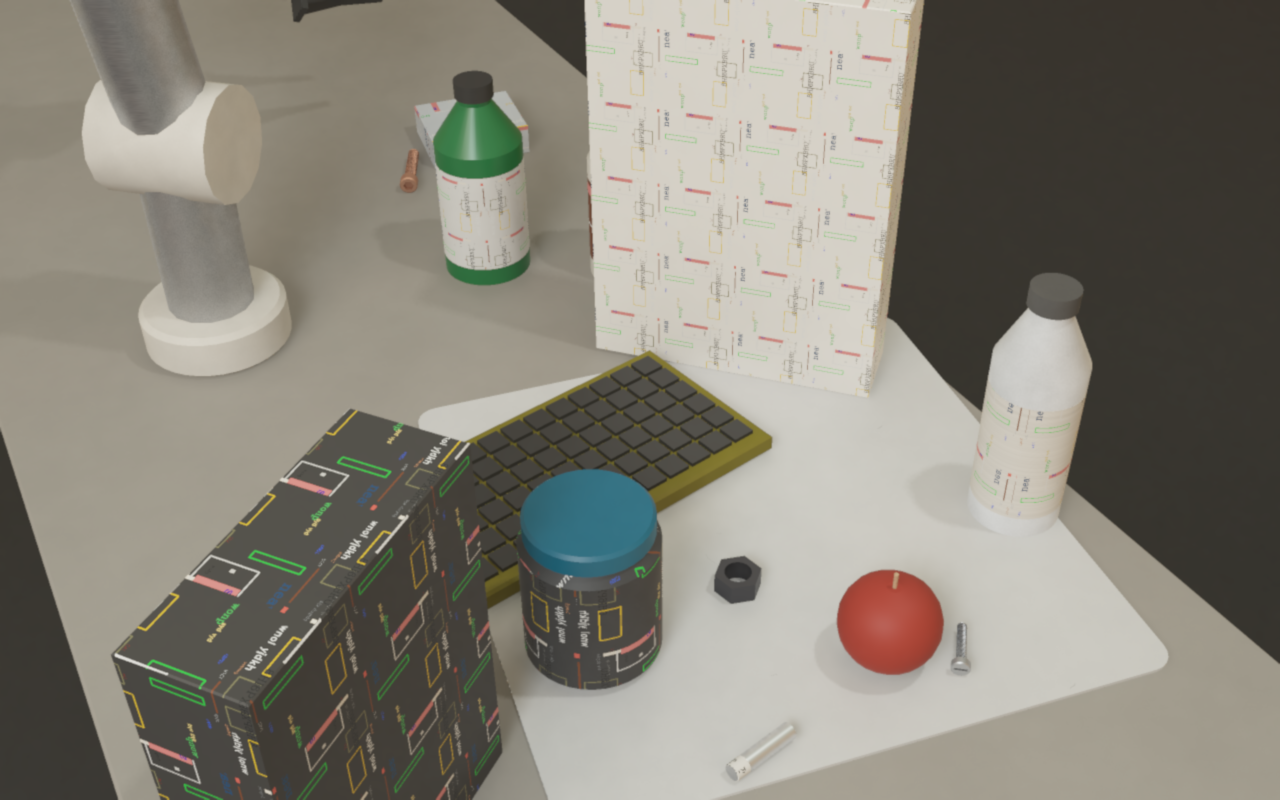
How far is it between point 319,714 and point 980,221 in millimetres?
2475

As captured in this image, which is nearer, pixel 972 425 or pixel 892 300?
pixel 972 425

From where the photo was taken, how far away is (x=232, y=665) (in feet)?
1.818

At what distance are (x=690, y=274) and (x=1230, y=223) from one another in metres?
2.182

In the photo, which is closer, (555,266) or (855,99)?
(855,99)

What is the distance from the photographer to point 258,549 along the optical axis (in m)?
0.604

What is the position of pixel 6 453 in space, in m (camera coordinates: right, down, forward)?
(-1.022, 0.086, 2.345)

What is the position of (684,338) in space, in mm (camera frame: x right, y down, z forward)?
(32, -45, 1053)

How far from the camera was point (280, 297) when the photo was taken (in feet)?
3.559

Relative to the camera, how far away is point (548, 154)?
4.348 feet

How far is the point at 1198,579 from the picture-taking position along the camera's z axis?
2.098 metres

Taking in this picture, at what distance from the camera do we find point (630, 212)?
1002 millimetres

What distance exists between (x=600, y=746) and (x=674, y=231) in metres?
0.371

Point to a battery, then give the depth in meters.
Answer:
[760, 751], 0.778 meters

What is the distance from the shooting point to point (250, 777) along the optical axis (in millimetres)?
570

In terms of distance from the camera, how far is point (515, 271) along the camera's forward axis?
3.806ft

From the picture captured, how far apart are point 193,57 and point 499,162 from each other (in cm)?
23.9

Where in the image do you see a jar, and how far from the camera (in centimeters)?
(591,579), 77.0 centimeters

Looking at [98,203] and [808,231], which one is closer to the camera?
[808,231]
